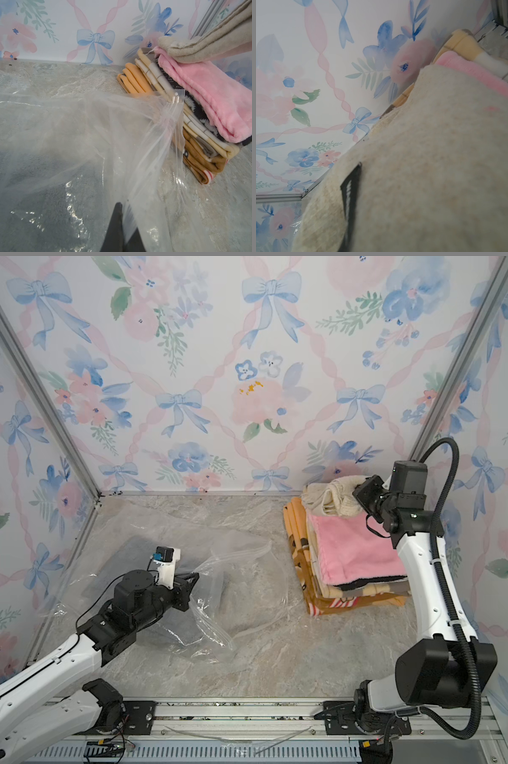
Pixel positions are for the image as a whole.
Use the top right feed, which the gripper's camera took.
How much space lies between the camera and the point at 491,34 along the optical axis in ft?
1.29

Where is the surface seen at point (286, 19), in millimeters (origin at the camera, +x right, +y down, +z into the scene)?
(-191, -198, 272)

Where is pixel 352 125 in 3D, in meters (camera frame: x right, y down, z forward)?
(-0.121, -0.001, 0.559)

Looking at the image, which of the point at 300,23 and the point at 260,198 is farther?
the point at 260,198

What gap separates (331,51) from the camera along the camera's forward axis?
342 mm

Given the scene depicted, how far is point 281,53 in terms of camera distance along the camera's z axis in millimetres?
311

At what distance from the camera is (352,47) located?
0.35 meters

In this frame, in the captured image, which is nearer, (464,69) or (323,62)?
(464,69)

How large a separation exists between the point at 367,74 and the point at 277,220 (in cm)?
89.6

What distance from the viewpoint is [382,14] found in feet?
1.06

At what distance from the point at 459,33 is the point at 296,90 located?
416 mm

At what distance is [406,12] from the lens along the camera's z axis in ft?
1.10

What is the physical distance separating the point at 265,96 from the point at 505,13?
0.67 metres

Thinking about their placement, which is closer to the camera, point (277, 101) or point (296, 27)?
point (296, 27)

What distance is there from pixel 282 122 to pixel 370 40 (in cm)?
36.6

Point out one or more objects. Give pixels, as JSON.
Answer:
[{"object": "cream blanket", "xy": [465, 174]}]

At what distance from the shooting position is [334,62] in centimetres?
36.4

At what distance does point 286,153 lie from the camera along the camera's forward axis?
0.56 metres
